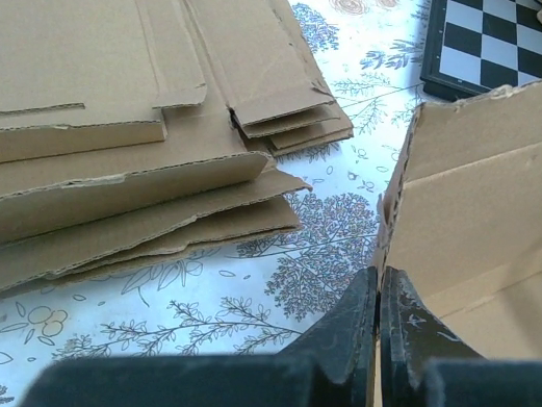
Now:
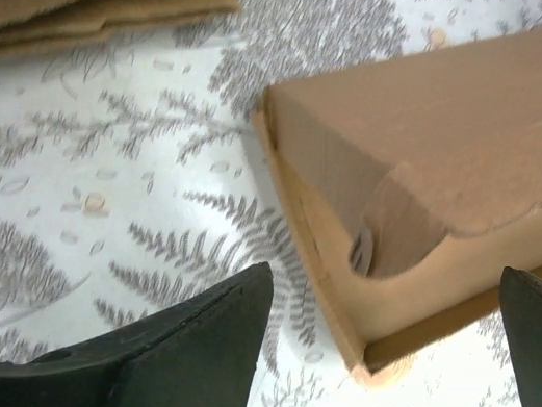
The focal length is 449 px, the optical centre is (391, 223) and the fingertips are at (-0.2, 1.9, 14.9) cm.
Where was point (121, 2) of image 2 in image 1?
[202, 228]
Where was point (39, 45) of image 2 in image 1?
[129, 264]
